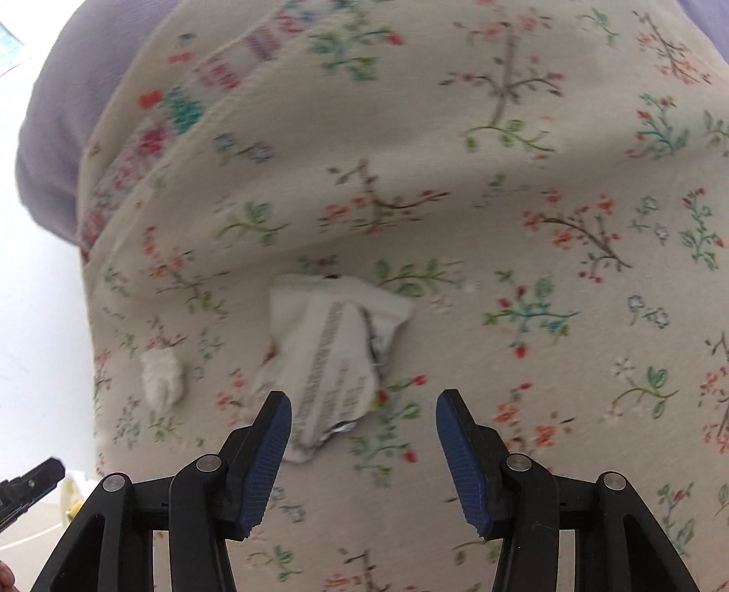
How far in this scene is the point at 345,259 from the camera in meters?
0.211

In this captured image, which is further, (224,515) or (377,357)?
(377,357)

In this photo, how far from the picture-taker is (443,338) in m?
0.174

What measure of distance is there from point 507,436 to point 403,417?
0.062 meters

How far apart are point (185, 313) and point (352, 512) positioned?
225 mm

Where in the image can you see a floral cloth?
[501, 191]

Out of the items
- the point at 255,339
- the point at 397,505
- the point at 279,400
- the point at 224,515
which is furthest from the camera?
the point at 255,339

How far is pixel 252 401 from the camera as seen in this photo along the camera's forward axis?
206 millimetres

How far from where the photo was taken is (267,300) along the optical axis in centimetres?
22.7

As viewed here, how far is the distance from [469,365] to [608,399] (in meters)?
0.090

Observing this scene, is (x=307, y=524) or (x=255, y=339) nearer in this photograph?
(x=307, y=524)

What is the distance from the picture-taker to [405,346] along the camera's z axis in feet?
0.592

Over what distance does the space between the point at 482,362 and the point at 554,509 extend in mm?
117

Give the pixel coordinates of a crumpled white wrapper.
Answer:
[332, 345]

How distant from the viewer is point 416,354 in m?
0.177

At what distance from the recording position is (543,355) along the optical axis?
14.7 centimetres

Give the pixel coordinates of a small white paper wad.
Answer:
(162,378)

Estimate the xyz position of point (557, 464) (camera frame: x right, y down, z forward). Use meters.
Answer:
(0.107, 0.088, 0.122)

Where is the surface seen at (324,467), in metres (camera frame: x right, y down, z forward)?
(-0.026, 0.107, 0.173)

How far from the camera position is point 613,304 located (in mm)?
135
